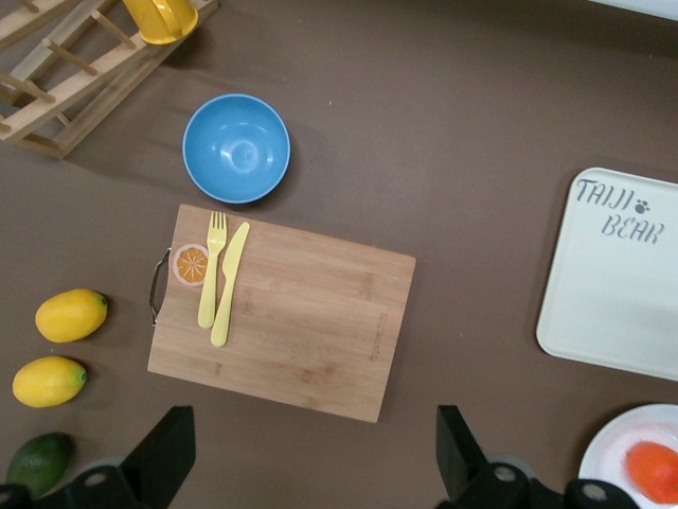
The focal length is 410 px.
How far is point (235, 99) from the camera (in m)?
0.512
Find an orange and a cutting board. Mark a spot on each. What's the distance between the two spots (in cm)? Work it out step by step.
Orange: at (189, 265), depth ≈ 55.4 cm
Cutting board: at (319, 299), depth ≈ 55.9 cm
Offset across the image ≈ 18.2 cm
Depth offset = 55.9 − 55.4 = 0.5 cm
Distance = √(offset across the image² + depth offset²) = √(18.2² + 0.5²) = 18.2 cm
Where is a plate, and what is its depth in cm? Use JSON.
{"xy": [650, 423], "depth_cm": 56.8}
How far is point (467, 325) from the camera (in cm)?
57.5
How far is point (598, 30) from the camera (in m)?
0.554
